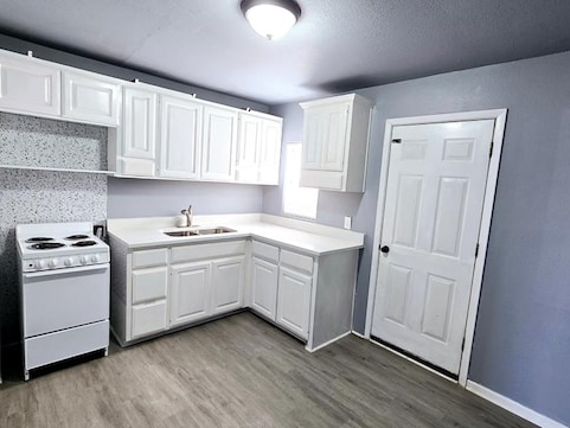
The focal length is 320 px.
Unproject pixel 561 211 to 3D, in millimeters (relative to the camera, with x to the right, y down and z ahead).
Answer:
(1784, -15, 2000)

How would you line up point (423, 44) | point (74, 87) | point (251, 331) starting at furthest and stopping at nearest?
point (251, 331)
point (74, 87)
point (423, 44)

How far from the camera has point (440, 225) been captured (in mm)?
2573

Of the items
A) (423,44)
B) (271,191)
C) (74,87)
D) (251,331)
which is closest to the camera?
(423,44)

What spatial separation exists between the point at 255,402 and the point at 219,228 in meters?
1.97

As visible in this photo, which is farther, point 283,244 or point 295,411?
point 283,244

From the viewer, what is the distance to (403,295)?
2831 mm

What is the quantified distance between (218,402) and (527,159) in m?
2.67

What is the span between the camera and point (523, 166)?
2.15 metres

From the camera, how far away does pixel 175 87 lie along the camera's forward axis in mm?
3294

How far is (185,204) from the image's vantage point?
356 cm

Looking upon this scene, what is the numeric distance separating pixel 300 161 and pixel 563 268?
2441 millimetres

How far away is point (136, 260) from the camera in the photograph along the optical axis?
264 cm

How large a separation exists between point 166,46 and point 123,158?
1.01 meters

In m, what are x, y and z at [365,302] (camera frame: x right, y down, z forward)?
(0.80, 0.88, 3.11)

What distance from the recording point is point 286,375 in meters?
2.47

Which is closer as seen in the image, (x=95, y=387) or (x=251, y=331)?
(x=95, y=387)

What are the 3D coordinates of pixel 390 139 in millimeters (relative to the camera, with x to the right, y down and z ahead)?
(972, -685, 2884)

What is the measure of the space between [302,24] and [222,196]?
92.9 inches

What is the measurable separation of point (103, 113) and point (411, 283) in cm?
298

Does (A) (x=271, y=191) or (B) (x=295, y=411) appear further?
(A) (x=271, y=191)

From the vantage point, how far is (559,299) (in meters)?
2.01

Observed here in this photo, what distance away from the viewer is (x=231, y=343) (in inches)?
113
